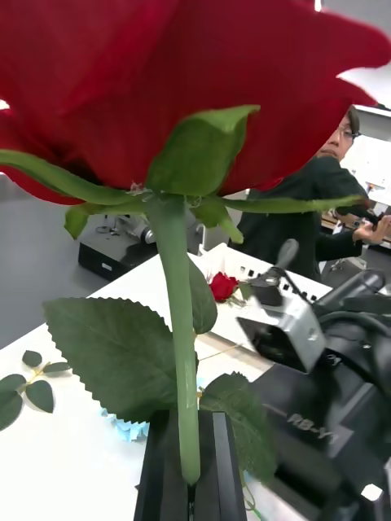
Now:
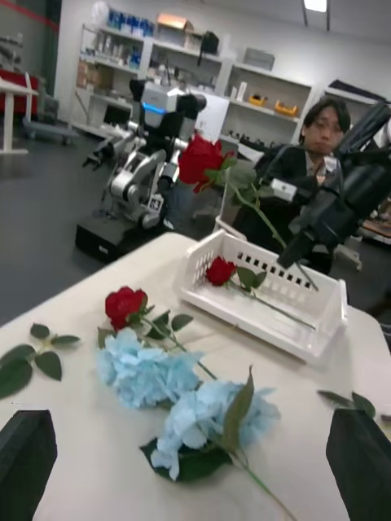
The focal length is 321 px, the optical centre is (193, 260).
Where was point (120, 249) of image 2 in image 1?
[124, 266]
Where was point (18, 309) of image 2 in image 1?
[21, 330]
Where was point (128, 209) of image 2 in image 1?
[130, 225]
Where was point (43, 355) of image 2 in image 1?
[34, 384]
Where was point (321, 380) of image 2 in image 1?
hidden
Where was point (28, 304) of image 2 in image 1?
[31, 324]
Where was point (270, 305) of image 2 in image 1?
hidden
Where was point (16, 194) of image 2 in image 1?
[20, 214]
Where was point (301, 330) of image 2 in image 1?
hidden
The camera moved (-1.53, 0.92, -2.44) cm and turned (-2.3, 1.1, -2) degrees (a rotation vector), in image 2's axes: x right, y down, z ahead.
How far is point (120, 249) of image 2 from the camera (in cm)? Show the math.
Same point in image 1: (124, 266)
Lens distortion: small
With the camera's turn undone = (124, 266) rotated by (2.3, -1.1, 2) degrees = (118, 251)
Disparity in x = 118 − 120 = -2 px, too small to triangulate
Depth by eye ≈ 220.9 cm
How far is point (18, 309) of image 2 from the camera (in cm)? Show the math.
Same point in image 1: (21, 330)
Lens distortion: small
With the camera's turn undone = (21, 330) rotated by (2.3, -1.1, 2) degrees = (12, 311)
Disparity in x = 12 − 18 = -6 px, too small to triangulate
Depth by eye ≈ 169.8 cm
